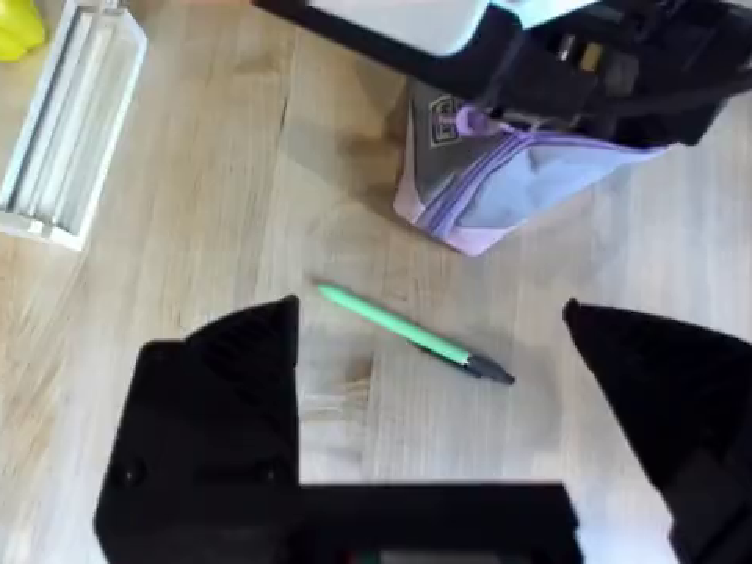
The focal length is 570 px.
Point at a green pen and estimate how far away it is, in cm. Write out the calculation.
Pixel: (473, 362)
Edge pixels: (320, 291), (513, 382)
Size in the image = √((513 − 320)² + (382 − 291)²) = 213 px
Physical size ≈ 14.3 cm
Distance from the camera = focal length × physical size / size in the image = 570 × 14.3 / 213 = 38.3 cm
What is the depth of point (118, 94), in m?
0.456
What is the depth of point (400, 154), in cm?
42.1
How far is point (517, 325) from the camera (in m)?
0.389
